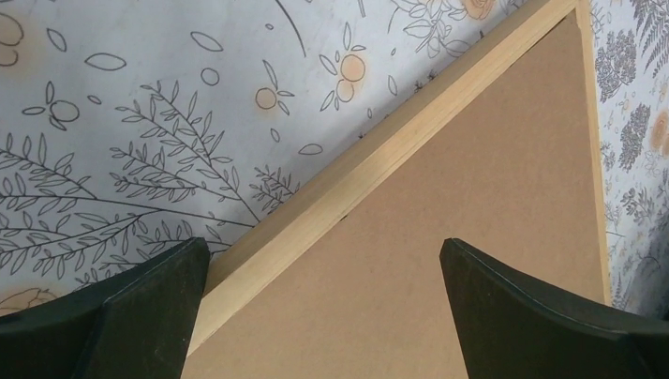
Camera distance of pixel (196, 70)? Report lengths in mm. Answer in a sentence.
I'd estimate 135 millimeters.
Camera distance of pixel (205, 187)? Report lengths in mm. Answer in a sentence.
I'd estimate 147 millimeters.
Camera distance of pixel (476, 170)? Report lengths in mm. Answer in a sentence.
I'd estimate 221 millimeters.
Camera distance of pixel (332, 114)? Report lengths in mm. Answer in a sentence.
I'd estimate 171 millimeters.
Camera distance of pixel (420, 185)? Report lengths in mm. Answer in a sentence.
I'd estimate 200 millimeters.
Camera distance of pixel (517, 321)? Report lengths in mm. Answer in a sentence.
I'd estimate 90 millimeters.
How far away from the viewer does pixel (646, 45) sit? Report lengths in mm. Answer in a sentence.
It's about 332 millimeters away.
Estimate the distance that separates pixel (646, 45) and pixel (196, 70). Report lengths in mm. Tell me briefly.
Somewhere around 372 millimeters.
